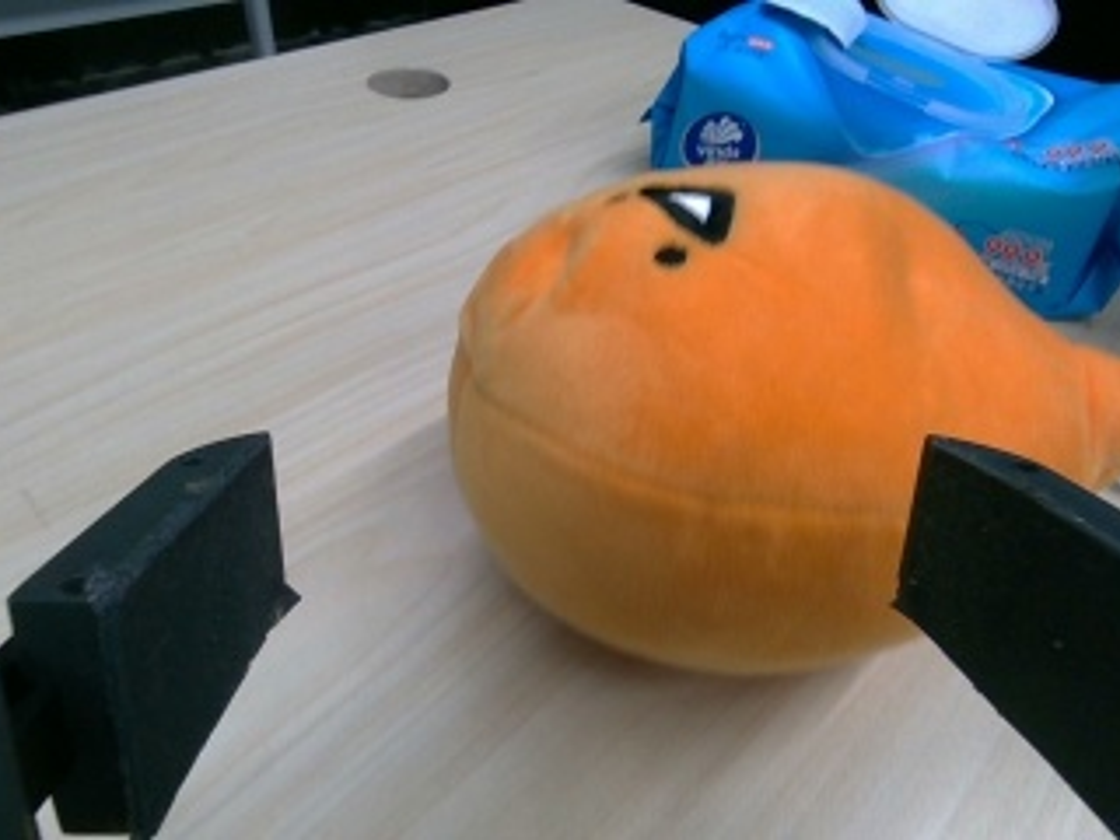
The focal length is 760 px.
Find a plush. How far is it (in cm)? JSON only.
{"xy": [764, 411], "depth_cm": 12.7}
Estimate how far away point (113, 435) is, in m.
0.239
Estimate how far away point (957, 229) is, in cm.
30.7
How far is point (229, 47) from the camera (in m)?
2.094
